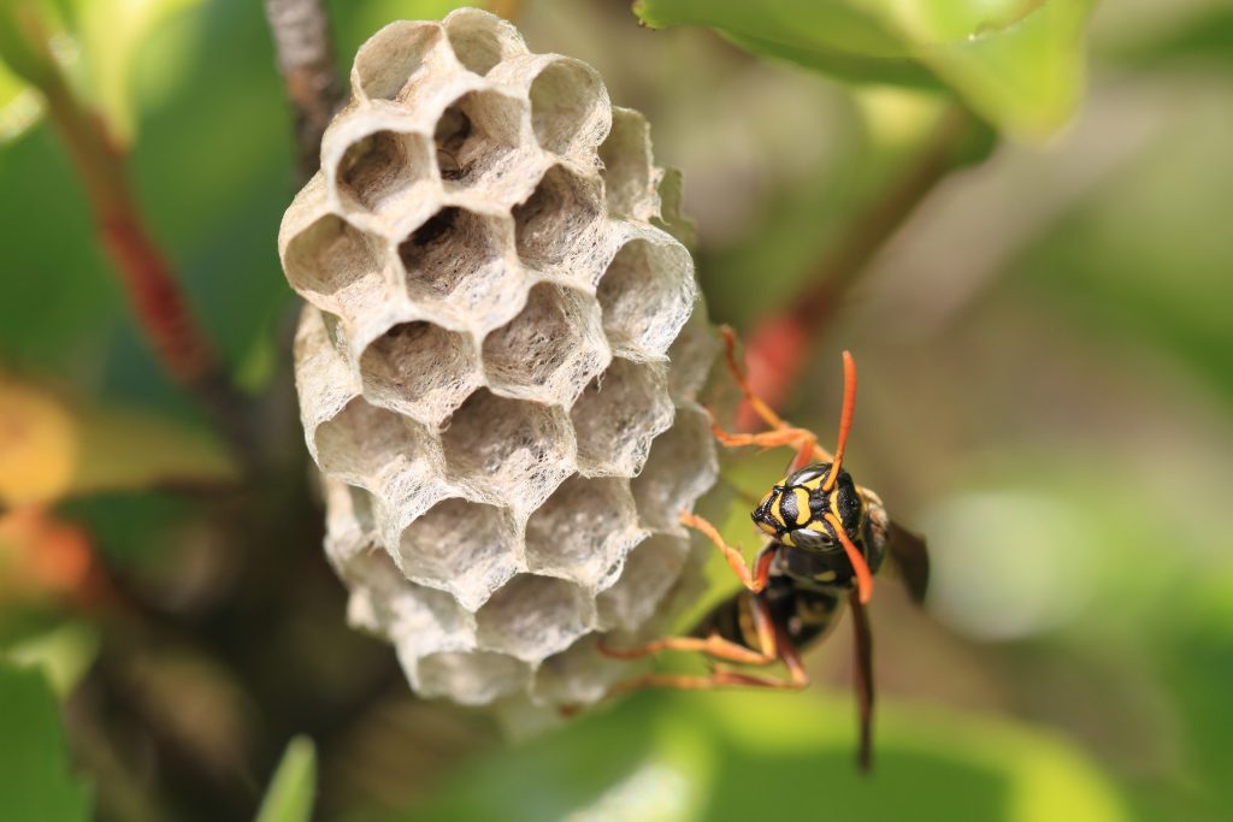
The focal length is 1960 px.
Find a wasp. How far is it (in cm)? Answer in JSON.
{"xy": [795, 563], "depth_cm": 8.9}
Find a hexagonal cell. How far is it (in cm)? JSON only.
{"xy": [508, 449], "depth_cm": 7.8}
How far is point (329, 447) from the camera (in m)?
0.075
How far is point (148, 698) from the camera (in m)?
0.105
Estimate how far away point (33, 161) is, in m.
0.095
